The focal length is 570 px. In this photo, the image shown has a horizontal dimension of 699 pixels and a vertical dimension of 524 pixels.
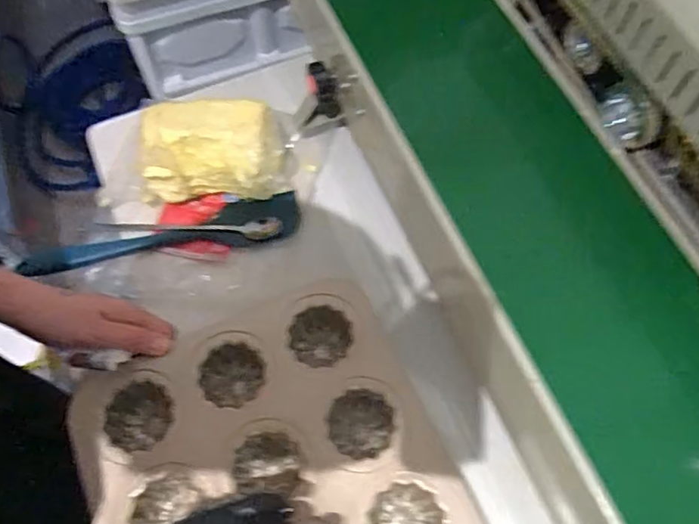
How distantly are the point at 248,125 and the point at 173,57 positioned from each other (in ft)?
0.938

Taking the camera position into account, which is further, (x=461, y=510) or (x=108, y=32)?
(x=108, y=32)

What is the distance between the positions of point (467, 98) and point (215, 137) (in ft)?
1.393

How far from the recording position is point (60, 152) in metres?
1.511

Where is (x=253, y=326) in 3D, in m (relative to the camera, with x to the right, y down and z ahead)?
(-0.081, 0.054, 0.483)

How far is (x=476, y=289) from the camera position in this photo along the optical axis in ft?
1.304

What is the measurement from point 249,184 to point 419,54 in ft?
1.343

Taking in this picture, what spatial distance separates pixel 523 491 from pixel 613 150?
28.2cm

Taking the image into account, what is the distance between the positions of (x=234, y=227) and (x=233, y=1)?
31.8cm

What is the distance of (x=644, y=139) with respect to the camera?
425 mm

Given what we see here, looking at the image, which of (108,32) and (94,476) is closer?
(94,476)

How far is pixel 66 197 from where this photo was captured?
4.831ft

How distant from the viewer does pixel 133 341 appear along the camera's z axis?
44.9 centimetres

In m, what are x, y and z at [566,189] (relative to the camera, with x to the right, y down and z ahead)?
(0.288, -0.096, 0.766)

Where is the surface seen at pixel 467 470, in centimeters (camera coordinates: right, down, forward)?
(9.9, 17.4, 47.9)

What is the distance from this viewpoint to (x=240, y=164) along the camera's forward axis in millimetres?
534

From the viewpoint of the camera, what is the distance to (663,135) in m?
0.411

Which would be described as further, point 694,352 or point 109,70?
point 109,70

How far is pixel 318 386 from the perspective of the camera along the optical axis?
0.459 meters

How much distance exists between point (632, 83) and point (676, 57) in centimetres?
4.9

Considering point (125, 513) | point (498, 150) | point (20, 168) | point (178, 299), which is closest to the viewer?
point (125, 513)

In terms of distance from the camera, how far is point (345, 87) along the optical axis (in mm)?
506

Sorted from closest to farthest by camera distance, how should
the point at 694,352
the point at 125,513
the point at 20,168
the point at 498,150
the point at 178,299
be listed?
1. the point at 125,513
2. the point at 178,299
3. the point at 694,352
4. the point at 498,150
5. the point at 20,168
